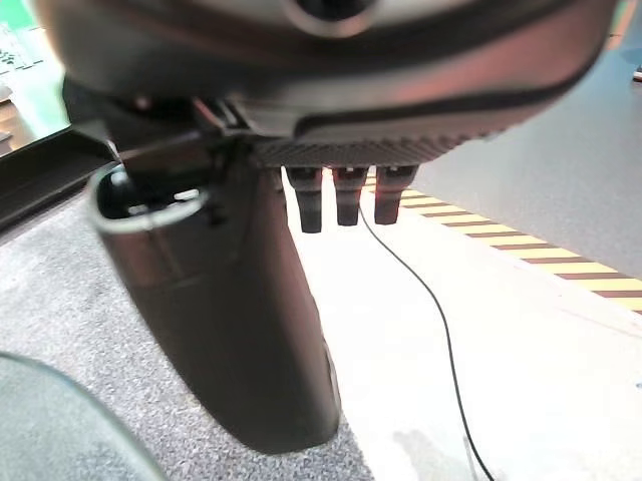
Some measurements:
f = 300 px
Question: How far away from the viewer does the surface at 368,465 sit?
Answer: 29.0cm

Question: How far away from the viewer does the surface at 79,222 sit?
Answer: 80.1cm

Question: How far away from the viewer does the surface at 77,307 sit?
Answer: 55.0cm

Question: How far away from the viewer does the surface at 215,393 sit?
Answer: 6.7cm

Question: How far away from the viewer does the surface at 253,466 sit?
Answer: 30.7cm

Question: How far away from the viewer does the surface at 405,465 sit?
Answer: 28.4cm

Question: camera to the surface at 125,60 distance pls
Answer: 4.1cm

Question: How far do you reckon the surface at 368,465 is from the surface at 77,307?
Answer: 56.3cm

